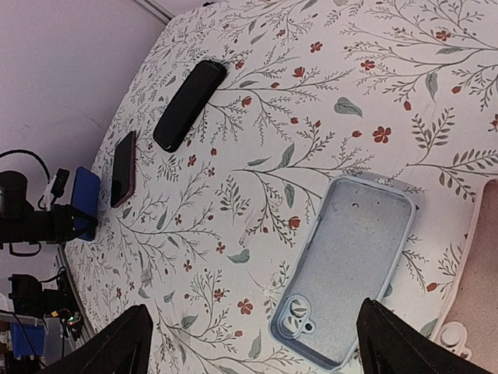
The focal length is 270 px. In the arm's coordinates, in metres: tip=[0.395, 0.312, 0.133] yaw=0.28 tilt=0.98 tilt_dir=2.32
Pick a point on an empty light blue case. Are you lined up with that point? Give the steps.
Empty light blue case: pixel (346, 265)
Going straight down, the gripper lands at: (343, 300)
Gap right in the picture: about 0.005 m
Gap up in the picture: about 0.028 m
Picture right, in the arm's axes = (cos(yaw), sin(yaw)) = (cos(0.28), sin(0.28)) = (0.961, 0.276)
Picture up, in the arm's axes = (-sin(yaw), cos(yaw)) = (-0.276, 0.961)
Move = gap right * picture right + gap up * picture up = 0.005 * (0.961, 0.276) + 0.028 * (-0.276, 0.961) = (-0.003, 0.028) m
New position = tip + move = (0.395, 0.312) + (-0.003, 0.028) = (0.392, 0.340) m
Length of the move = sqrt((-0.003)^2 + 0.028^2) = 0.028 m
Lined up (within 0.02 m)? 0.028 >= 0.02, so no
